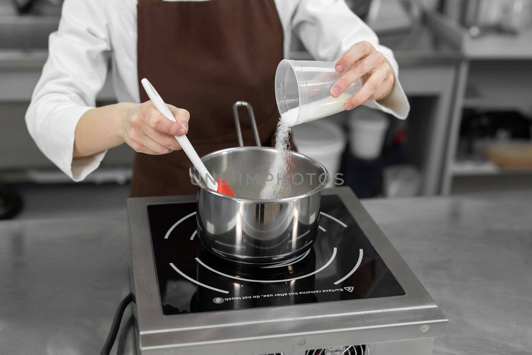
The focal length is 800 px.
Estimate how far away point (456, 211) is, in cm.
141.4
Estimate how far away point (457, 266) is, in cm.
124.3
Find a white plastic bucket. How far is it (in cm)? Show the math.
Position in the image: (321, 143)
Edges: (304, 123), (339, 168)
Size in pixels = sqrt((339 - 304)^2 + (168 - 123)^2) = 57 px
Actual size: about 17.5 cm
Depth = focal length * actual size / size in pixels = 800 * 17.5 / 57 = 245.6 cm
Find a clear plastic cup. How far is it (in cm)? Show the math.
Position in the image: (309, 91)
Edges: (275, 90), (358, 90)
Size in pixels = 358 - 275 = 83 px
Actual size: about 11.6 cm
Depth = focal length * actual size / size in pixels = 800 * 11.6 / 83 = 111.8 cm
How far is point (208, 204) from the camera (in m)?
1.010
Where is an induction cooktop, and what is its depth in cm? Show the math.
Position in the image: (264, 284)
Edges: (156, 263), (388, 267)
Size in pixels = sqrt((388 - 156)^2 + (267 - 263)^2) = 232 px
Actual size: about 30.0 cm
Depth = focal length * actual size / size in pixels = 800 * 30.0 / 232 = 103.4 cm
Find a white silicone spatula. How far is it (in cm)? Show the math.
Position in the image: (186, 142)
Edges: (141, 80), (231, 195)
Size in pixels = sqrt((231 - 141)^2 + (195 - 80)^2) = 146 px
Actual size: about 19.0 cm
Depth = focal length * actual size / size in pixels = 800 * 19.0 / 146 = 104.1 cm
